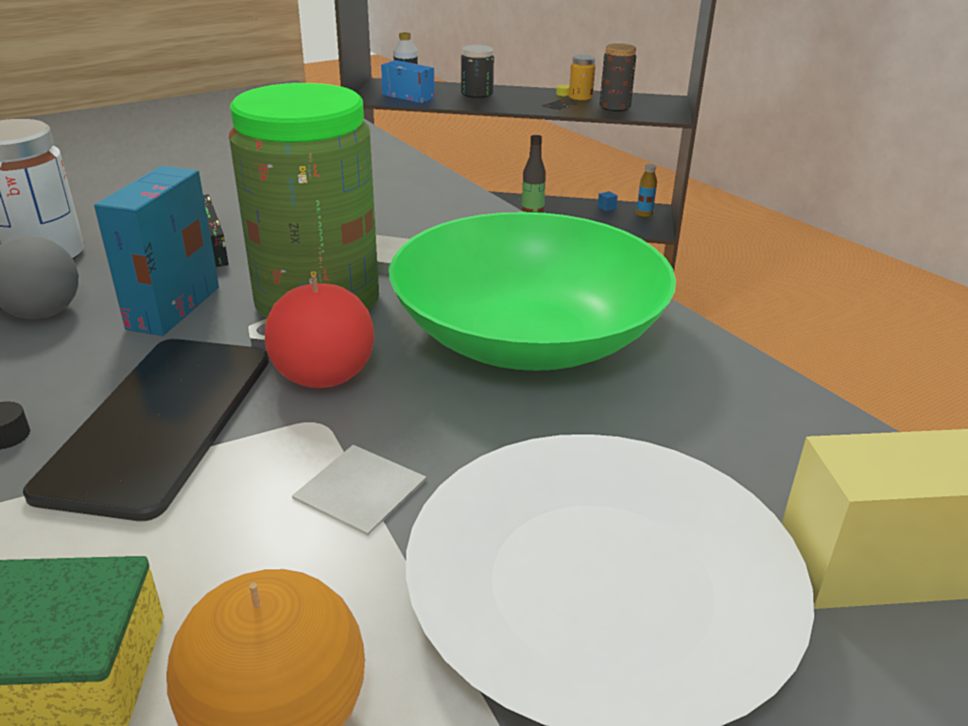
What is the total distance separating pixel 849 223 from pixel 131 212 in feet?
9.354

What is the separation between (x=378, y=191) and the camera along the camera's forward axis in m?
0.792

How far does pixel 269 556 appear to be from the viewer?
0.401m

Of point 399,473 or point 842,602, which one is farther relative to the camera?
point 399,473

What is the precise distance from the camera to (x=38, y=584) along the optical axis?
33.5cm

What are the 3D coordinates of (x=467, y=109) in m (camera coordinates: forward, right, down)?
(2.073, -0.041, -0.625)

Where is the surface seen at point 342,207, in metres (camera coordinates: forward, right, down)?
(0.534, -0.090, -0.099)

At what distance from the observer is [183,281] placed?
1.902 feet

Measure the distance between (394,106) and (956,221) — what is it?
1789mm

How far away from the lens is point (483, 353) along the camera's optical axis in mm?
495

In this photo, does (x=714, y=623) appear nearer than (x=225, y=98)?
Yes

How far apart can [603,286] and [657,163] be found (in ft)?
10.226

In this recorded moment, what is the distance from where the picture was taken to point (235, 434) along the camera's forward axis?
480mm

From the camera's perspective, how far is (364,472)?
0.450 meters

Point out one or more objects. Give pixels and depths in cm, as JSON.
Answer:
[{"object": "ball", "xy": [36, 277], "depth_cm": 55.1}, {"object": "box", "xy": [158, 249], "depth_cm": 54.6}]

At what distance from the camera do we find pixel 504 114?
2.053 meters

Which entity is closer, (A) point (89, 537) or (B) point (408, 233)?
(A) point (89, 537)

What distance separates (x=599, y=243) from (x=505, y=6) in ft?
12.353
